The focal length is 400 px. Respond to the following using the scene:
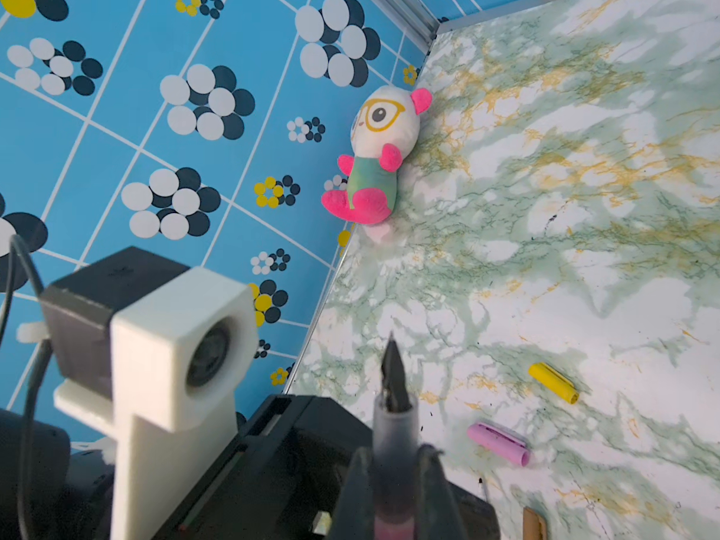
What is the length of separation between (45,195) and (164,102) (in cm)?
17.5

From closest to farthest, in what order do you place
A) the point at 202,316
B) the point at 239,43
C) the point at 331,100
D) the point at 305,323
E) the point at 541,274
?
the point at 202,316 < the point at 541,274 < the point at 239,43 < the point at 331,100 < the point at 305,323

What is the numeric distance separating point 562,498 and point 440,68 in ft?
1.754

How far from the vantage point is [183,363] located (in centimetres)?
10.1

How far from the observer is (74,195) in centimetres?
50.8

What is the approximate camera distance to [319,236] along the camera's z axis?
0.692m

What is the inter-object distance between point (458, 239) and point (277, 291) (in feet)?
1.135

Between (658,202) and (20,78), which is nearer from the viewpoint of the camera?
(658,202)

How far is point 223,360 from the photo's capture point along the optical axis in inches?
4.60

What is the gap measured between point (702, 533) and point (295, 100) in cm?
62.6

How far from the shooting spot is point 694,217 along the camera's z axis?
27.6cm

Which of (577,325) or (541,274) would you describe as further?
(541,274)

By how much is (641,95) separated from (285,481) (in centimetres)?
40.0

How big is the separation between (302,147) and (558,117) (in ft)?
1.261

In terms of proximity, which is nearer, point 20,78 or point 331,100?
point 20,78

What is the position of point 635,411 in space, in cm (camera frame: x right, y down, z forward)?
(19.8, 9.5, 27.5)

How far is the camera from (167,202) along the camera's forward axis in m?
0.560

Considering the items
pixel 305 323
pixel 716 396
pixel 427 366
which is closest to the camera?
pixel 716 396

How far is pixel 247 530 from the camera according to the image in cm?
14.1

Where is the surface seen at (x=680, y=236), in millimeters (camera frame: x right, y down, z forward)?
(243, -24, 281)

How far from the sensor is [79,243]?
20.71 inches

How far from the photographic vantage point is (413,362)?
1.487 feet

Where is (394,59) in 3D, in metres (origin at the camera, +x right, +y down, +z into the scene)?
(0.064, -0.350, 0.673)
